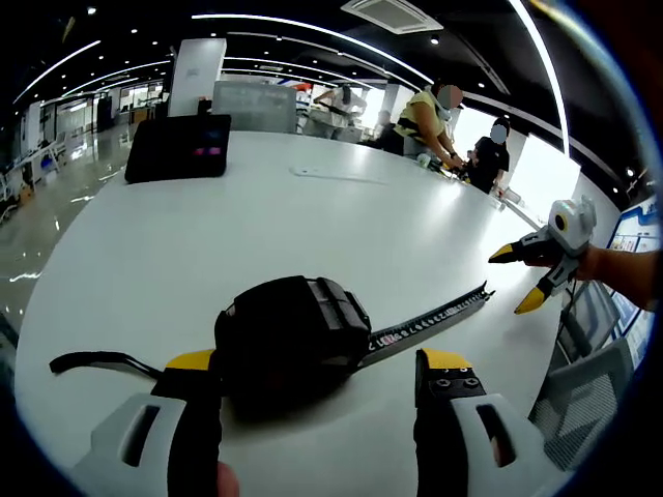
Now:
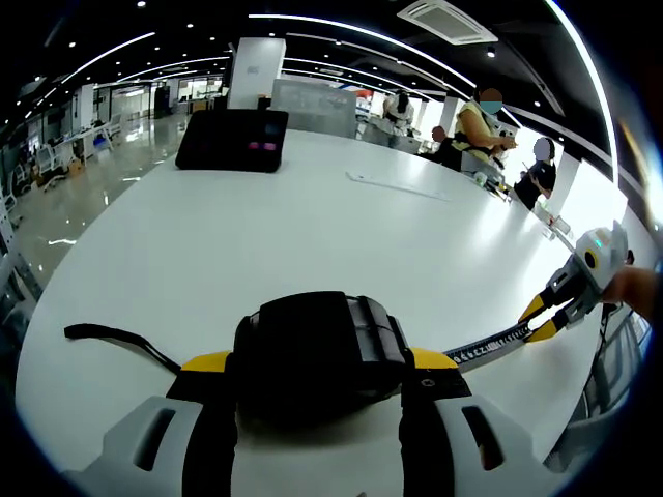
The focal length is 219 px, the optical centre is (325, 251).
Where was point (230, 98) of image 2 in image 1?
[171, 104]
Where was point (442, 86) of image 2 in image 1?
[383, 74]
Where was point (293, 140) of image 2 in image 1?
[237, 141]
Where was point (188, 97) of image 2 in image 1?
[129, 106]
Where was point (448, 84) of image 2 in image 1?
[389, 72]
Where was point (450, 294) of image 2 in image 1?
[402, 271]
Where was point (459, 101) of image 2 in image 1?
[400, 88]
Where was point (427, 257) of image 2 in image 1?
[376, 239]
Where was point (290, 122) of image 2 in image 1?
[233, 124]
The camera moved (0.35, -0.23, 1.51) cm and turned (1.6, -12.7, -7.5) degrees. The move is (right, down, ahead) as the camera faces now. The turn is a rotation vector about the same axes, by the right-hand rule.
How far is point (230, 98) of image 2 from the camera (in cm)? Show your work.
In image 1: (171, 104)
Lens distortion: too large to triangulate
Depth ~ 386.7 cm
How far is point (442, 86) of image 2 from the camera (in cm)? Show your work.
In image 1: (383, 74)
Lens distortion: too large to triangulate
Depth ~ 404.6 cm
